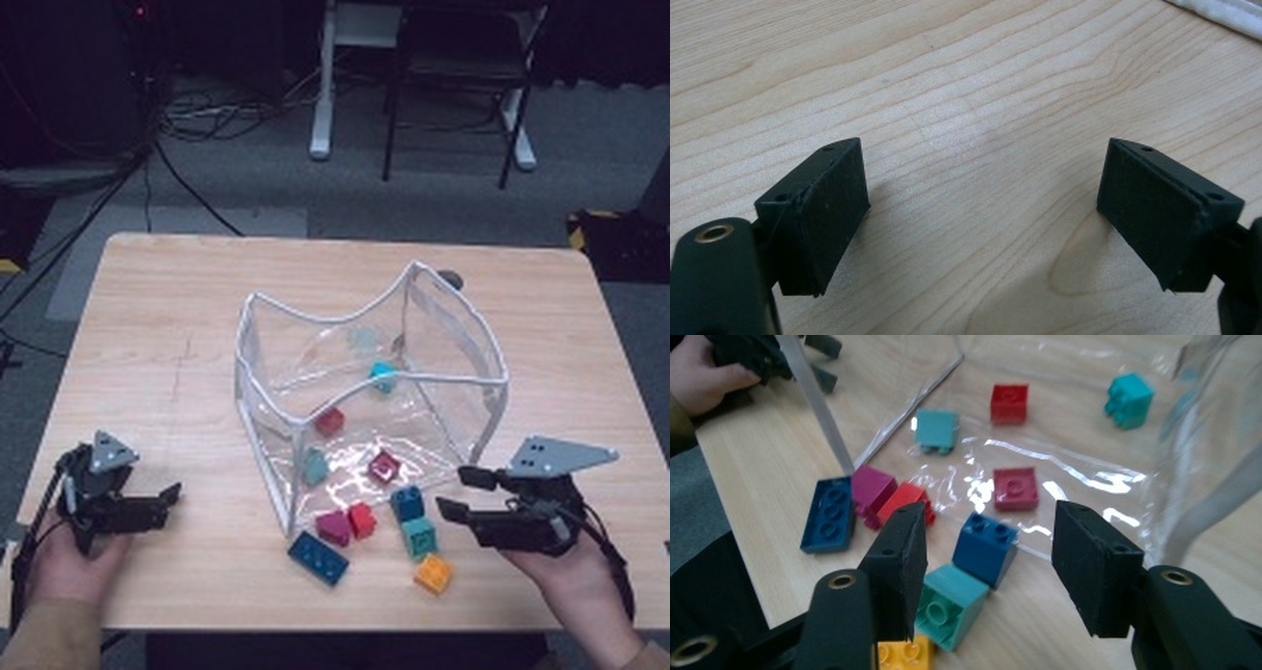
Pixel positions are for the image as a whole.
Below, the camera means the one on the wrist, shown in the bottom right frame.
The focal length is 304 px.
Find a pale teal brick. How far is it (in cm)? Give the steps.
Position in the image: (937, 427)
Edge pixels: (936, 409), (936, 450)
Size in pixels = 450 − 409 = 41 px
Physical size ≈ 3.3 cm
Distance = focal length × physical size / size in pixels = 304 × 3.3 / 41 = 24.5 cm
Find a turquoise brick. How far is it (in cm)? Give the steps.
Position in the image: (1130, 399)
Edge pixels: (1108, 395), (1148, 407)
Size in pixels = √((1148 − 1108)² + (407 − 395)²) = 42 px
Physical size ≈ 3.3 cm
Distance = focal length × physical size / size in pixels = 304 × 3.3 / 42 = 23.9 cm
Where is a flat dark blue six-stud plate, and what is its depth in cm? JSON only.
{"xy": [829, 514], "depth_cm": 23.3}
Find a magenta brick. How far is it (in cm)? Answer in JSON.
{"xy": [873, 489], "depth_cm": 21.1}
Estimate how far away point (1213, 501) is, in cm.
9.4
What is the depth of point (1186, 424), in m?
0.252
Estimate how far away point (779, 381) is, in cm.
37.4
